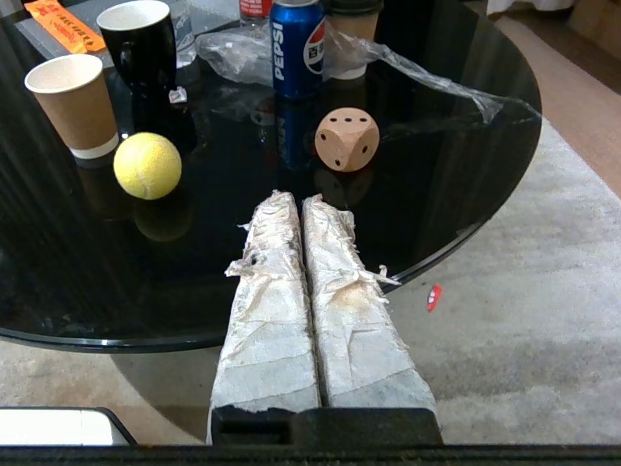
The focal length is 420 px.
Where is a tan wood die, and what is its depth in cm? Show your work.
Position in the image: (346, 139)
Endpoints: (314, 140), (380, 140)
Size in the image = 380 - 314 = 66 px
Real size: about 6.8 cm
Distance from the camera = focal length * real size / size in the image = 420 * 6.8 / 66 = 43.3 cm
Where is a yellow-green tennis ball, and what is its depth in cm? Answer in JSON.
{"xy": [148, 166], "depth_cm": 39.6}
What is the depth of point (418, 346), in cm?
76.7
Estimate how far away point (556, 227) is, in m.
0.93
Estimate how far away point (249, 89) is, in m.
0.57
